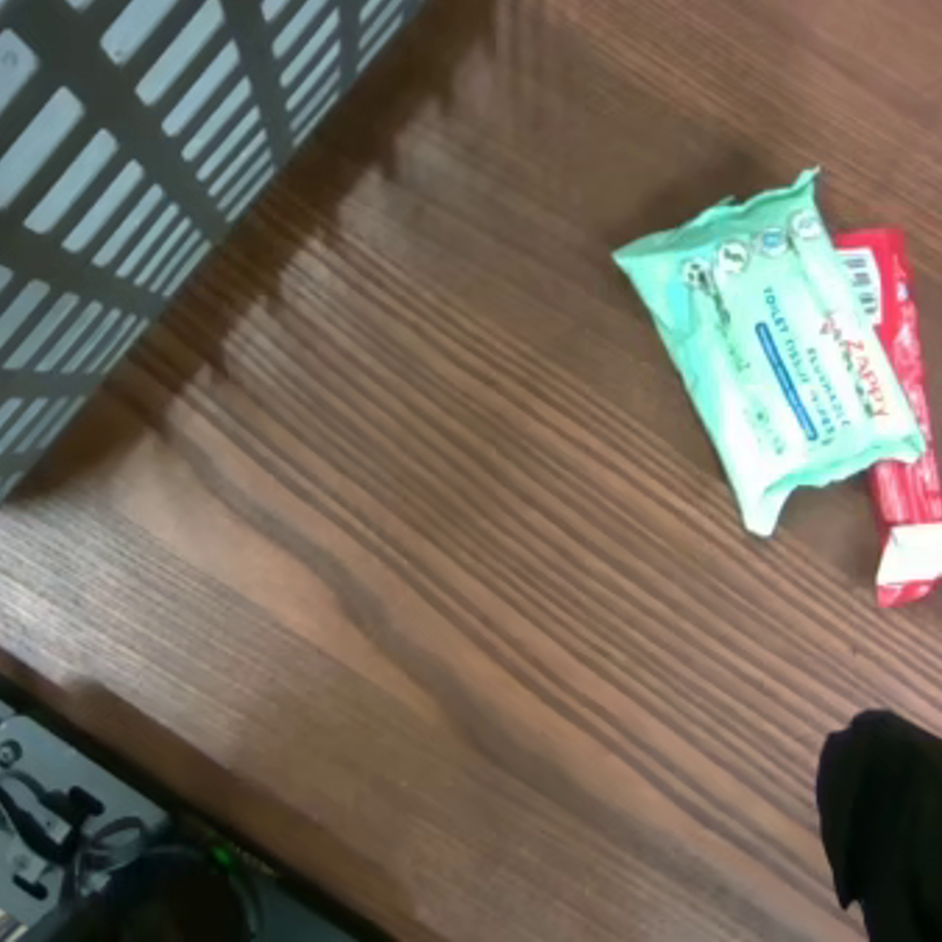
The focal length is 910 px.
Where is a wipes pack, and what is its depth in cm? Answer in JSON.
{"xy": [737, 277], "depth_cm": 34.6}
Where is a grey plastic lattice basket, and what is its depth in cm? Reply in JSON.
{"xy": [45, 101], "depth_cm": 15.9}
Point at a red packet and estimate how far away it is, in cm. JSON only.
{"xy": [873, 255], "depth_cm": 36.7}
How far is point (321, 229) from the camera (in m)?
0.378
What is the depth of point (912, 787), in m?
0.084
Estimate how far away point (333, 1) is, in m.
0.247
